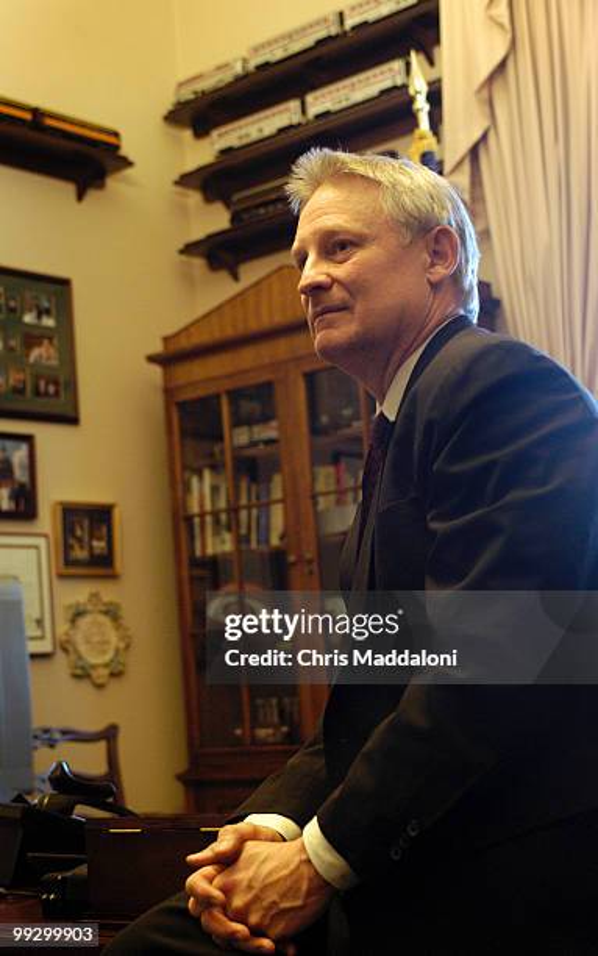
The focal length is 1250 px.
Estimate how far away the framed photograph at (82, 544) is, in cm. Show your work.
Edge pixels: (86, 502), (86, 578)
Actual span ≈ 30.4 cm
Span in pixels = 578 − 502 = 76 px
Distance from the camera = focal length × actual span / span in pixels = 1250 × 30.4 / 76 = 500.0 cm
